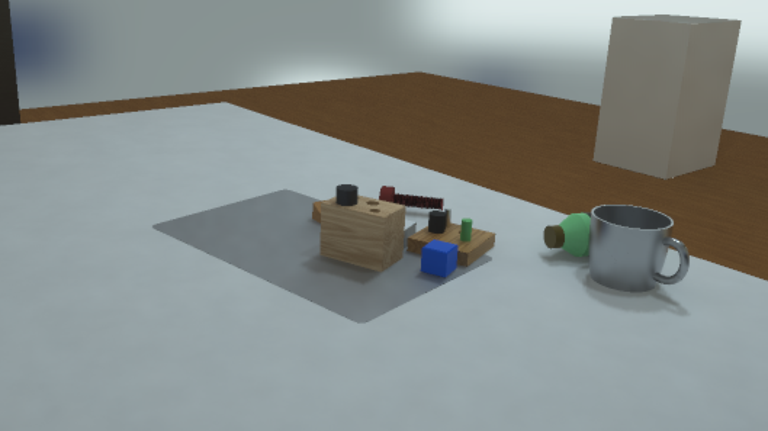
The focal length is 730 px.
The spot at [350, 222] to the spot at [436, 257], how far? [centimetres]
11.4
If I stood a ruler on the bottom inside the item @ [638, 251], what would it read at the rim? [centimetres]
7.8
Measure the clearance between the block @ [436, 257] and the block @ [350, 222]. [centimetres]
3.8
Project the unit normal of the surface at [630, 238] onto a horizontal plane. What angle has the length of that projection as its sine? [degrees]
89
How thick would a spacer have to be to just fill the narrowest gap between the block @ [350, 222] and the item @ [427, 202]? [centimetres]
13.7
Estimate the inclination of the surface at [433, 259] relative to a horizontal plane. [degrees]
89
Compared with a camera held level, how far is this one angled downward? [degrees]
19
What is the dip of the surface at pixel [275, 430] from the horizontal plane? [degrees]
0
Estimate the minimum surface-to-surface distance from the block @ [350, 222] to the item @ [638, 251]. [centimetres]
22.5
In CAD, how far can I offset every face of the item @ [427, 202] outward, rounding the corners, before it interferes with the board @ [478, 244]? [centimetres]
6.3
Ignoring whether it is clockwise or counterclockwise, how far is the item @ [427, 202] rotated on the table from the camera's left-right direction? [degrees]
10
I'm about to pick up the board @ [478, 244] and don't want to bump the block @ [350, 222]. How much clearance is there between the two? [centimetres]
2.5
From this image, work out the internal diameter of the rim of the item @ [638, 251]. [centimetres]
8.7
